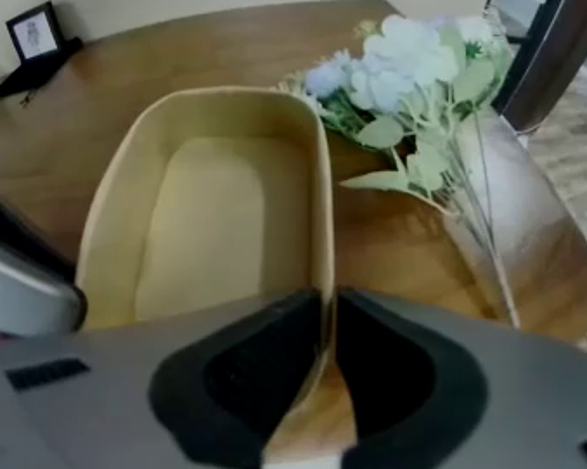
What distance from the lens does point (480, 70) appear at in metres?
0.121

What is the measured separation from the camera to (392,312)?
90 millimetres

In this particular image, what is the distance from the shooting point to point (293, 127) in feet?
0.497

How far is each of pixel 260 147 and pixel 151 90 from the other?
0.223 meters

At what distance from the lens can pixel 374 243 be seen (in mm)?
179

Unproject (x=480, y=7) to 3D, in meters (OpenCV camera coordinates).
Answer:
(0.423, -0.492, 0.348)

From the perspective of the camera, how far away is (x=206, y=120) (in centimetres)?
15.5

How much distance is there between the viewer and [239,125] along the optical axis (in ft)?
0.520

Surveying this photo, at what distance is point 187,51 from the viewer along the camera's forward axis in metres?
0.310

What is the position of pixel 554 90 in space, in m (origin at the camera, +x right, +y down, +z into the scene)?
(1.068, -0.514, 0.636)

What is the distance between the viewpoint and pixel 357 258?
0.176m

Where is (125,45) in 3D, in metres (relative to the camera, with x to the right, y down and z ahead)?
(-0.308, -0.300, 0.342)

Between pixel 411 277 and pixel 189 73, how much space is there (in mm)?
335

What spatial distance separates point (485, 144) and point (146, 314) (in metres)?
0.302

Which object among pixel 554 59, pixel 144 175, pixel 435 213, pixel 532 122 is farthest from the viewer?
pixel 532 122

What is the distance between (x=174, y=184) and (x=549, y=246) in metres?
0.286

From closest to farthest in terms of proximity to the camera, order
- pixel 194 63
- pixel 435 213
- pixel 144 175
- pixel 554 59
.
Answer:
pixel 144 175, pixel 435 213, pixel 194 63, pixel 554 59

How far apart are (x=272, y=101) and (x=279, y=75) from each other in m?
0.161

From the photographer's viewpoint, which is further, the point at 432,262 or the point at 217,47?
the point at 217,47

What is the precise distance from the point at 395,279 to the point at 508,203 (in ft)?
0.395

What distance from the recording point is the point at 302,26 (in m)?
0.318

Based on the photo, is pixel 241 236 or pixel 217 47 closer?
pixel 241 236

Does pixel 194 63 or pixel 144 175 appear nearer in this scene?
pixel 144 175
